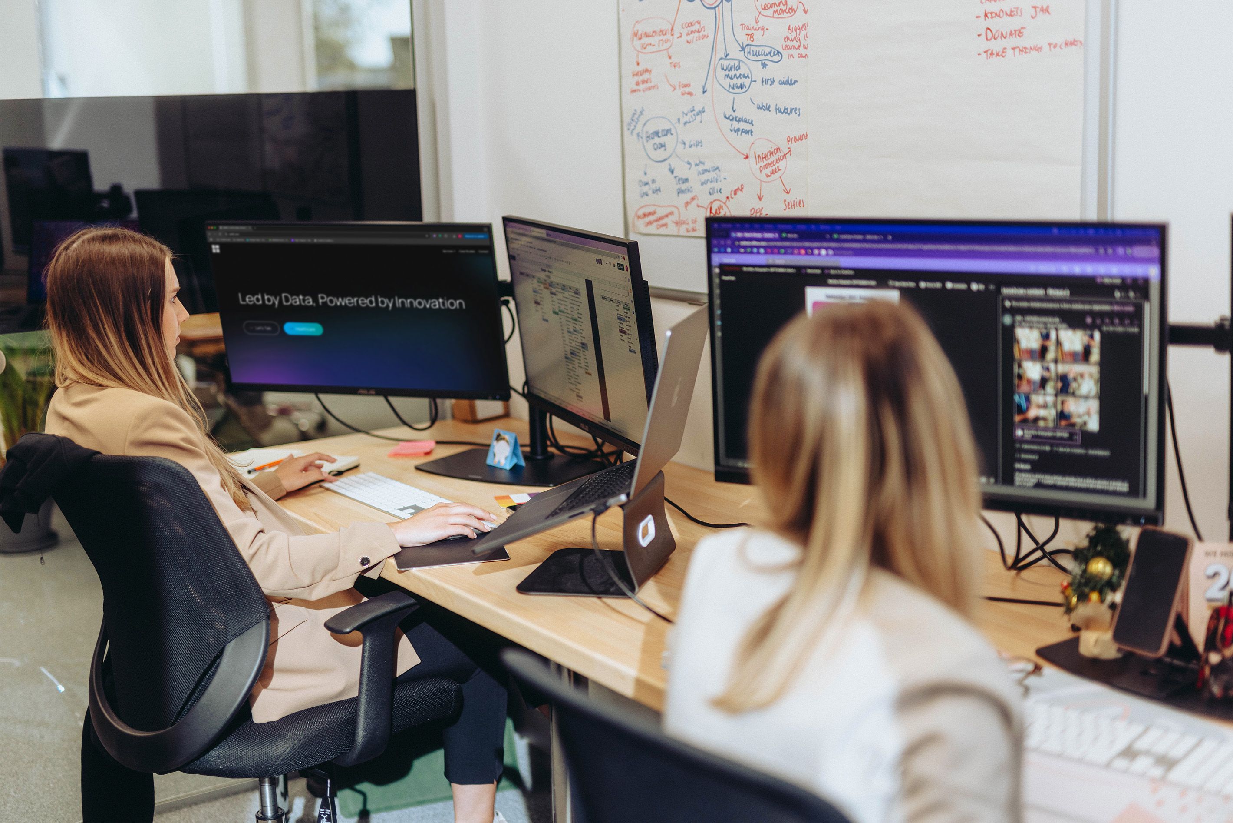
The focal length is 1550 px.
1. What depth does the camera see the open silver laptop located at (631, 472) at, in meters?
2.078
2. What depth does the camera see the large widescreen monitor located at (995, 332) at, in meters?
1.797
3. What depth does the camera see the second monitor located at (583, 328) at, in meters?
2.227
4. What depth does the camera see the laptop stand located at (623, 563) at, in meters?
2.044
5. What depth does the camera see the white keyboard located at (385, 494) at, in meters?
2.369
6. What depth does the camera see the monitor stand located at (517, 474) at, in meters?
2.443
